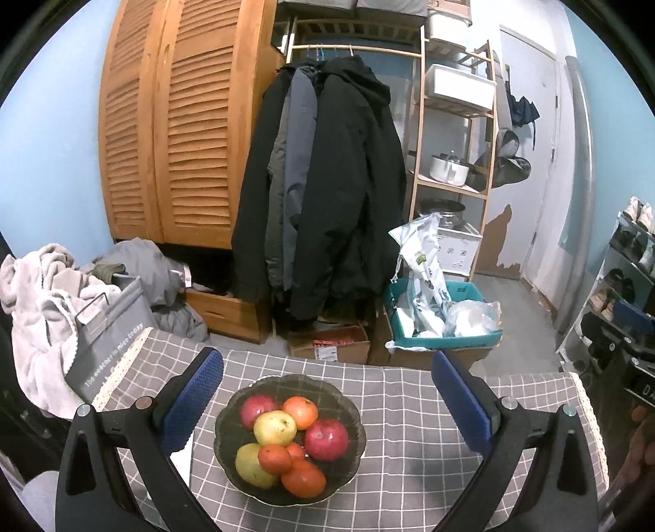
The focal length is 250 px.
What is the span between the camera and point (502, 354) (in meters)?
0.99

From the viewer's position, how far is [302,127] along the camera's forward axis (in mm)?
547

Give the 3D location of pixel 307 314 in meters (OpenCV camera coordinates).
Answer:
(-0.051, 0.107, 0.696)

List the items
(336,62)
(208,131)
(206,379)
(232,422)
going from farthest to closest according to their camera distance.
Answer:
1. (208,131)
2. (336,62)
3. (232,422)
4. (206,379)

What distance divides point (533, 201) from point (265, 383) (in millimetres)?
2040

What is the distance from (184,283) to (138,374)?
1.845 ft

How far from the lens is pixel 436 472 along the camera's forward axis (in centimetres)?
29.3

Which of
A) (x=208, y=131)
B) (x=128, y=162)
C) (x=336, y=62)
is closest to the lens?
(x=336, y=62)

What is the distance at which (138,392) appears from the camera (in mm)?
366

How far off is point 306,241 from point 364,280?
0.23 m

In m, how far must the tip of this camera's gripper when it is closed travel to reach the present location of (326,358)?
0.73

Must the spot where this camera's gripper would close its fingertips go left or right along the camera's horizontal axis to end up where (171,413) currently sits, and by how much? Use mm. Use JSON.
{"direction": "left", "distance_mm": 51}

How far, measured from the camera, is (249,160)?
1.981 ft

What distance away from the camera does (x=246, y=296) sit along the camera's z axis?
73.3cm

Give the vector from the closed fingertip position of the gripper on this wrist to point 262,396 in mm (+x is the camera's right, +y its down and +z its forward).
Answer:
(-104, 164, 242)

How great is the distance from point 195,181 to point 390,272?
66.8cm

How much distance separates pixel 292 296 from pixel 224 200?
0.36m

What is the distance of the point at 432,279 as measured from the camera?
74.1 centimetres

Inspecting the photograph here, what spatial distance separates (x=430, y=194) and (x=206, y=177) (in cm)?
91.3

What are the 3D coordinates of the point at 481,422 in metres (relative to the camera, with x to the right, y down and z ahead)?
(0.050, 0.047, 0.059)

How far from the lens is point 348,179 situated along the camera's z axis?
0.58 metres

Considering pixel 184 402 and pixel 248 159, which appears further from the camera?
pixel 248 159

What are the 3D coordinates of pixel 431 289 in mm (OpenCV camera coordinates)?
(289, 37, 648)

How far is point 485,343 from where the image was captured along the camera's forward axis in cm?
62.2

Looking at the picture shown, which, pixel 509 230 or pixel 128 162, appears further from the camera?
pixel 509 230

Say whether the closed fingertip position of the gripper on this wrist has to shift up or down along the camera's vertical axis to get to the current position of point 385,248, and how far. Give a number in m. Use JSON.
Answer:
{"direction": "up", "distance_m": 0.111}

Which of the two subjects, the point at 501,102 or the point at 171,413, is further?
the point at 501,102
